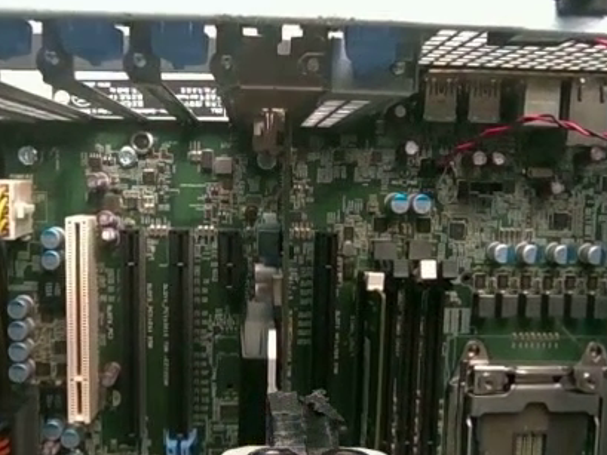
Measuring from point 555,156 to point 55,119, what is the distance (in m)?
0.21

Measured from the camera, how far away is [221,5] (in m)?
0.10

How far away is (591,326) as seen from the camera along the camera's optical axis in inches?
10.51

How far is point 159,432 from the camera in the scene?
0.829ft

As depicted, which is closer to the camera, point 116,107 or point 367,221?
point 116,107

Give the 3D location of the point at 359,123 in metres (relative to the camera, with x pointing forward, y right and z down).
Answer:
(0.250, 0.024, -0.044)

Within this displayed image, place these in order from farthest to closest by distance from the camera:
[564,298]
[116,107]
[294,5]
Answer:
[564,298], [116,107], [294,5]

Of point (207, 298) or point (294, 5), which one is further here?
point (207, 298)

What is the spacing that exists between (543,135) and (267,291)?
0.14 m

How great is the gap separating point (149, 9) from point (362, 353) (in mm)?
191

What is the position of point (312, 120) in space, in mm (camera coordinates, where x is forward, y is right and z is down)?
(216, 3, -39)

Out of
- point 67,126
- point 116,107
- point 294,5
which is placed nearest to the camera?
point 294,5

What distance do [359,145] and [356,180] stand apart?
0.01 m

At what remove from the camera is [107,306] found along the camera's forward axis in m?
0.25

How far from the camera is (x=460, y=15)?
0.327 ft

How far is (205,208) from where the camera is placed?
24.7 centimetres

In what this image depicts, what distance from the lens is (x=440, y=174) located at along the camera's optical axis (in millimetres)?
253

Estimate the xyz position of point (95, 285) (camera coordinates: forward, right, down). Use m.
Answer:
(0.241, -0.087, 0.024)

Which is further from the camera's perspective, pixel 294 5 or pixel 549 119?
pixel 549 119

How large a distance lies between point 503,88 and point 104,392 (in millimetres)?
210

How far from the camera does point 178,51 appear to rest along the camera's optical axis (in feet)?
0.42

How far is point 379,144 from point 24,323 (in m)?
0.17

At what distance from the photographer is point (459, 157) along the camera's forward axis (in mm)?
252
